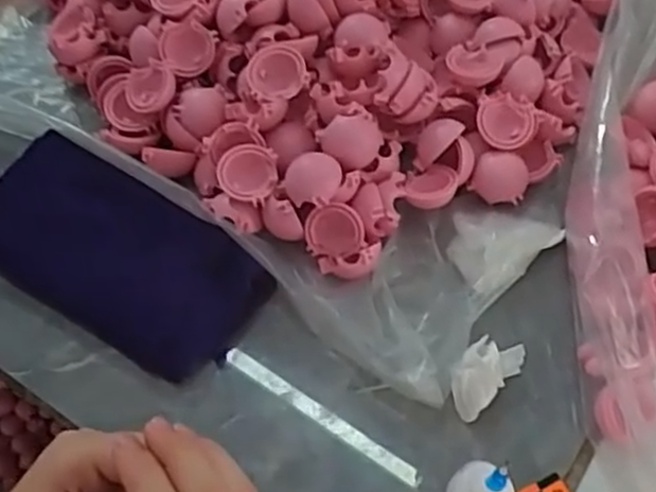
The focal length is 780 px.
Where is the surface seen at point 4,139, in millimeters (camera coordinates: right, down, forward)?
(-181, -60, 443)

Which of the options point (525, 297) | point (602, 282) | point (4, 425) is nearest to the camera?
point (602, 282)

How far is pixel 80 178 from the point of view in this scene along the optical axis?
408mm

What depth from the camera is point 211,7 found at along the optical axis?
0.418m

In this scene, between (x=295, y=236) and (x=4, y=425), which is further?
(x=4, y=425)

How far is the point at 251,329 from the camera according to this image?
0.383 meters

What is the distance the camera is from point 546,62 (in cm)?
43.0

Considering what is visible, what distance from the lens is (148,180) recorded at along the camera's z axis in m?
0.401

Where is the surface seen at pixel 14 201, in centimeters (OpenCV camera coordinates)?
(-16.2, -2.3, 40.7)

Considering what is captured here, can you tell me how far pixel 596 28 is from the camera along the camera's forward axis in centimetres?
44.7

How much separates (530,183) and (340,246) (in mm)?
107

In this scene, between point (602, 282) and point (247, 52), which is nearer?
point (602, 282)

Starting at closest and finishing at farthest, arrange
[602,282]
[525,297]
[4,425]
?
[602,282]
[525,297]
[4,425]

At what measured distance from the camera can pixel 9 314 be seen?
39.4 centimetres

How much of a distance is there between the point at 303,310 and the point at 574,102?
0.187m

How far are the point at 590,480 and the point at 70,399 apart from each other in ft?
0.807

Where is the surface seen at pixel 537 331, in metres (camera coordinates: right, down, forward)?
(0.104, 0.042, 0.383)

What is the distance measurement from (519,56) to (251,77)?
0.143 meters

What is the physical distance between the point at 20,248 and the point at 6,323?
3.9cm

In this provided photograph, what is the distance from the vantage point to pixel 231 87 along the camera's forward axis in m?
0.413

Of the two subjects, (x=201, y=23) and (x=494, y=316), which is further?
(x=201, y=23)

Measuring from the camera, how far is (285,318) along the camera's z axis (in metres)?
0.387

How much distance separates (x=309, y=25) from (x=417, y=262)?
0.139m
